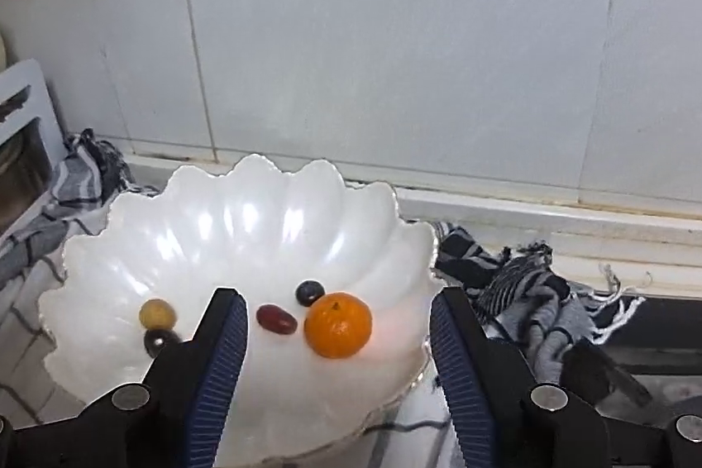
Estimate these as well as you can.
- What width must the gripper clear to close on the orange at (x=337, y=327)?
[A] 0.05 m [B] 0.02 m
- A
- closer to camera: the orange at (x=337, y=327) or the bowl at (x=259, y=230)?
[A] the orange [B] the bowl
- A
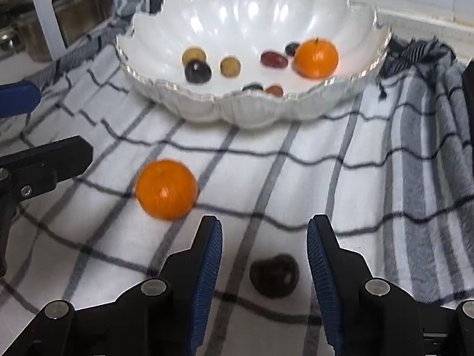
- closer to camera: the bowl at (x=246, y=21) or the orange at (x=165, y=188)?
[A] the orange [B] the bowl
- A
